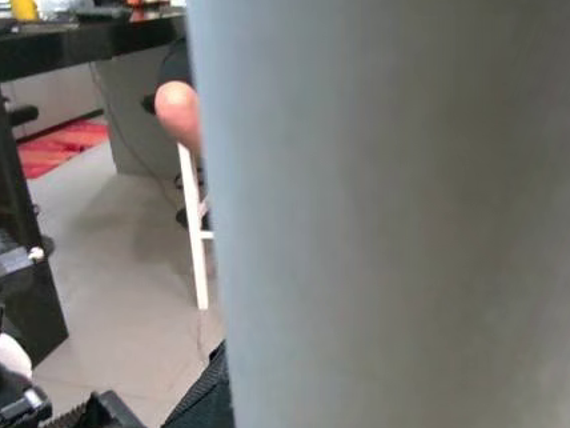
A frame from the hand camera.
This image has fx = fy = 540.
Please tell me the depth of point (545, 194) as seen from the camera.
Answer:
4cm
Depth check: is point (528, 250) in front of point (28, 411) from the camera's point of view? (Y/N)
Answer:
Y
What distance separates point (338, 8) from the camera?
Answer:
4cm
what is distance of point (473, 320) to the camera
Answer:
4cm
From the camera, how far is point (342, 107)?
Answer:
4cm
What distance separates point (565, 58) from the camera?
Answer:
4cm
